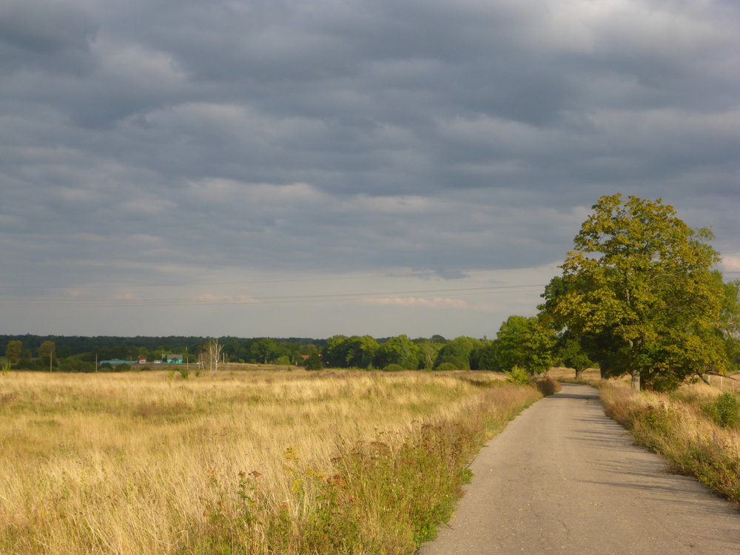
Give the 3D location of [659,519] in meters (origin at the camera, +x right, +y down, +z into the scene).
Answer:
(3.95, 3.31, 7.23)

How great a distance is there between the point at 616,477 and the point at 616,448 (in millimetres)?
4222

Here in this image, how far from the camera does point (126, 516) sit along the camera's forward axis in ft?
20.2

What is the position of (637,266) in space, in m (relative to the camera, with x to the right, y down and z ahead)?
(16.89, -0.72, 33.47)

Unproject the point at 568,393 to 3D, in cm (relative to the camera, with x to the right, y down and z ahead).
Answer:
(1614, 941, 4306)

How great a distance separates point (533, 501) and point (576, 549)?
2.29 meters

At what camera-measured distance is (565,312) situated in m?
33.2

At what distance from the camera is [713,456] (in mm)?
10250

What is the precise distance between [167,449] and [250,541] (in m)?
9.02

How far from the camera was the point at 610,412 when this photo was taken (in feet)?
75.0

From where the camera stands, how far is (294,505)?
6.07 meters

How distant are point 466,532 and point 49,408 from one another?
2373cm

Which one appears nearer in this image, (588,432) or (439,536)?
(439,536)

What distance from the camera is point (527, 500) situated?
27.5 feet

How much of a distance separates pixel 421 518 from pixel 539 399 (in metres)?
30.5

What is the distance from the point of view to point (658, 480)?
9898mm

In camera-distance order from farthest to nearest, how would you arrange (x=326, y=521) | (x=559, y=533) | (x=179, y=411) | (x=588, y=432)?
(x=179, y=411) > (x=588, y=432) > (x=559, y=533) > (x=326, y=521)

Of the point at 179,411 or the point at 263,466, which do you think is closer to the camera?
the point at 263,466

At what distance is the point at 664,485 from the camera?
944cm

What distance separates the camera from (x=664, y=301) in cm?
3341

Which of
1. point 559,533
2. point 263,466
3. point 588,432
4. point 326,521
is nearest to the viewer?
point 326,521

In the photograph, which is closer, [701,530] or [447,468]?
[701,530]

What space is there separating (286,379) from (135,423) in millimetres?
34518
